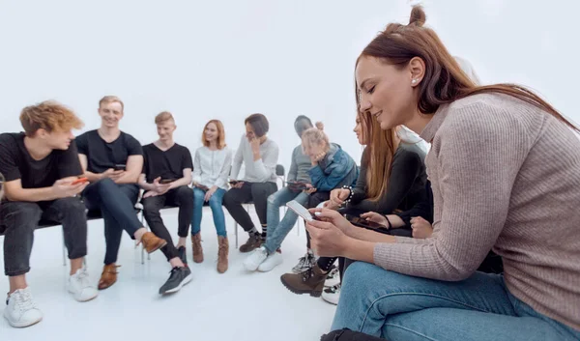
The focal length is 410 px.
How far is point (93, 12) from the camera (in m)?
3.115
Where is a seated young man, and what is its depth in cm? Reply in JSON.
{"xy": [113, 183], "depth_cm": 222.3}
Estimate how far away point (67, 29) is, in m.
3.026
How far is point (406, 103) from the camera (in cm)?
102.4
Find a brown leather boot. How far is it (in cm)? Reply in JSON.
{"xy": [305, 281], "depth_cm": 205.5}
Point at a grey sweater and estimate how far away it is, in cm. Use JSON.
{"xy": [502, 202], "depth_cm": 81.4}
